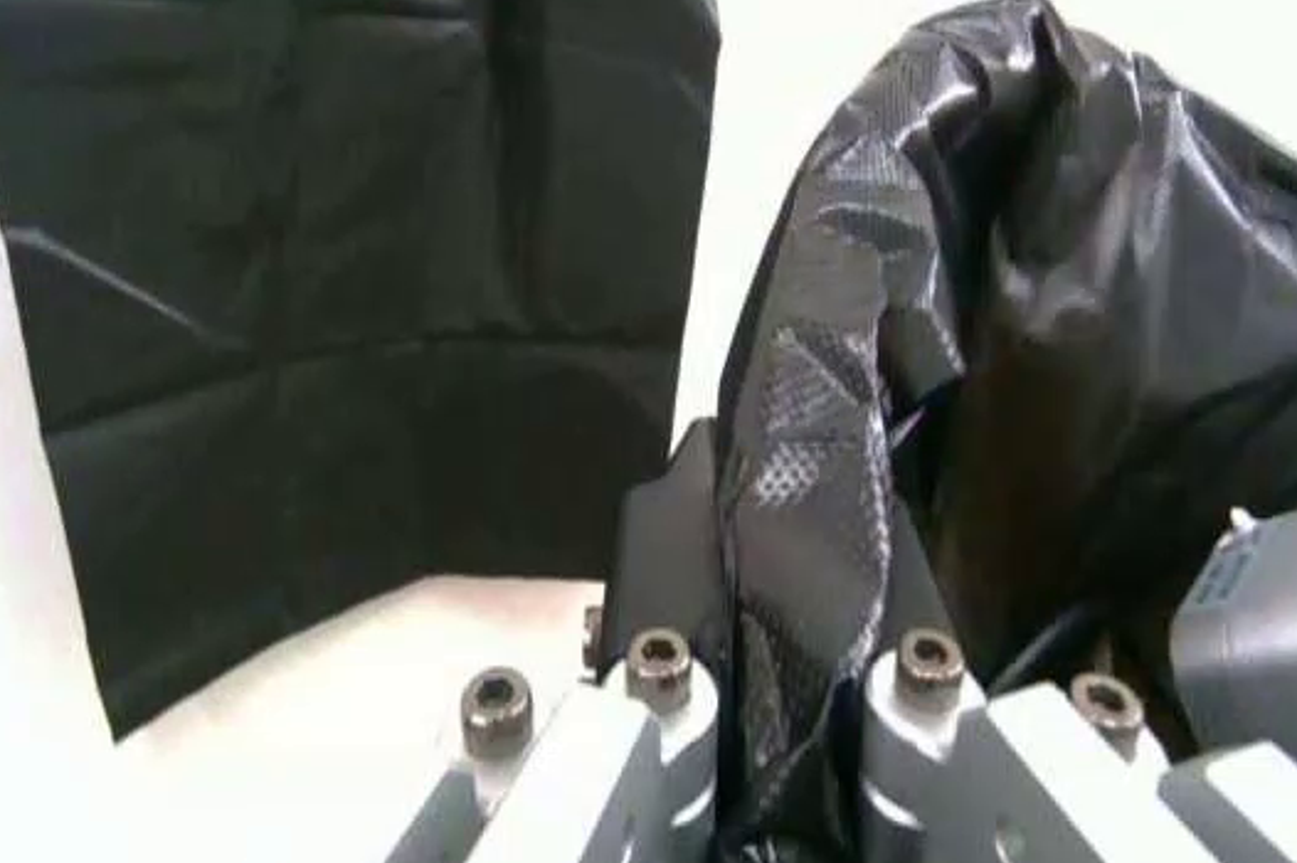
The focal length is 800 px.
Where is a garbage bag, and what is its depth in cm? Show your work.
Position in the image: (343, 144)
Endpoints: (21, 309), (703, 161)
Apparent size = √((703 − 21)² + (309 − 161)²) = 698 px
Physical size ≈ 29.7 cm
Depth = focal length × physical size / apparent size = 800 × 29.7 / 698 = 34.0 cm
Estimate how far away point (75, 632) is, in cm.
38.8
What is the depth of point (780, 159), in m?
0.505
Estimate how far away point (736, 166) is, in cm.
49.0
